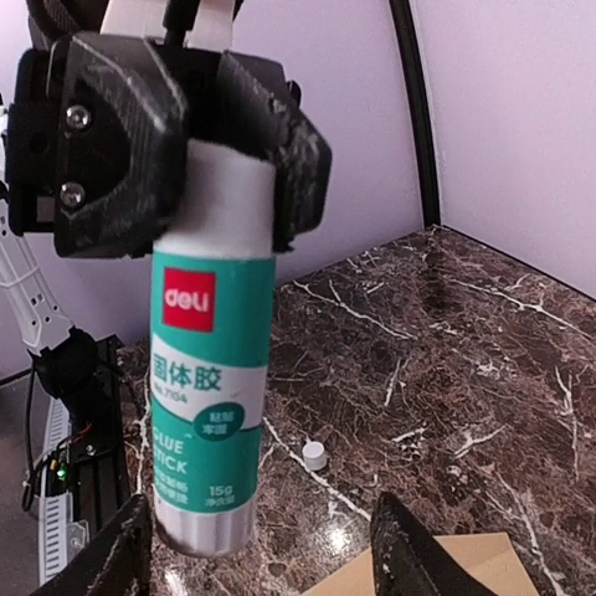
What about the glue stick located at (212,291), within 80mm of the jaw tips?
Yes

